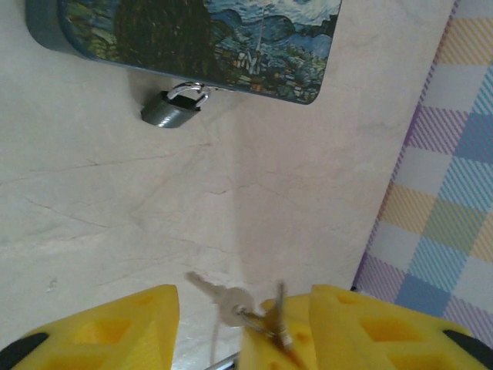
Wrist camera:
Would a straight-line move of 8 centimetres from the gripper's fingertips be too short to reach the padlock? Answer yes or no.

yes

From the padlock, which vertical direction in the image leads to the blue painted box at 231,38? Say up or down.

up

